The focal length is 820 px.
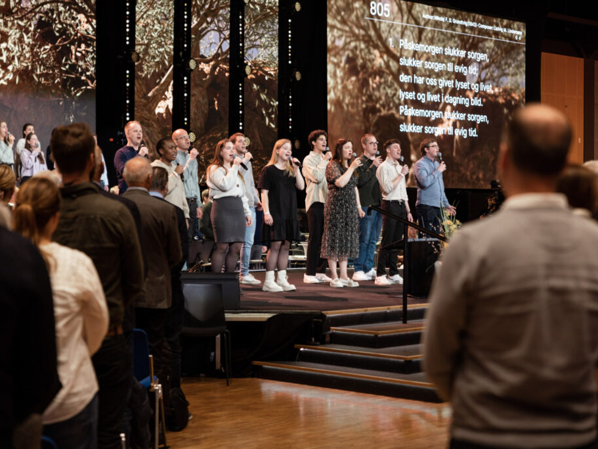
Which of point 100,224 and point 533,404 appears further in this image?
point 100,224

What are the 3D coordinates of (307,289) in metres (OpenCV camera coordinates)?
(0.08, 0.63, 7.99)

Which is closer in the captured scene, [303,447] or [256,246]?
[303,447]

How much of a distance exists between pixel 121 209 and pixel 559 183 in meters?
1.44

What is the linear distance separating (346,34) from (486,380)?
9499 mm

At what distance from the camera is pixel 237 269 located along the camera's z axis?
31.2 ft

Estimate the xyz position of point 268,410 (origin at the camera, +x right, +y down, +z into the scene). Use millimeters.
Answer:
(-197, 1184, 5249)

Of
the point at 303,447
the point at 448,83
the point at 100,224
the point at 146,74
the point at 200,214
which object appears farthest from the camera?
the point at 448,83

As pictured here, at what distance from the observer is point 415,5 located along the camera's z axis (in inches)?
446

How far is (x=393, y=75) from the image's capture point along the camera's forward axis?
11.1m

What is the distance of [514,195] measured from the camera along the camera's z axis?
5.15ft

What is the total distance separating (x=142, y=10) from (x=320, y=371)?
5.13m

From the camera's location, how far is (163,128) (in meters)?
9.59

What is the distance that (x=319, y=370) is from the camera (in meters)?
6.07

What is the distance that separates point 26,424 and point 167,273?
2.50 meters

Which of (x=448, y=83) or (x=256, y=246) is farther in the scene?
(x=448, y=83)

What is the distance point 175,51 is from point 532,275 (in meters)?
8.57

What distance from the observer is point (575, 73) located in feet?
51.6

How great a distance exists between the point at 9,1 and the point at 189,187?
2842 millimetres

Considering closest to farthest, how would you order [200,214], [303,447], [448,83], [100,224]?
[100,224] → [303,447] → [200,214] → [448,83]

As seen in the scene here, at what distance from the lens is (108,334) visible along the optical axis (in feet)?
9.01

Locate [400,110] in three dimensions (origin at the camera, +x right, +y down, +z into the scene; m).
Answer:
(1.37, -1.54, 11.21)

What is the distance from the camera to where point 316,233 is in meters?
8.15
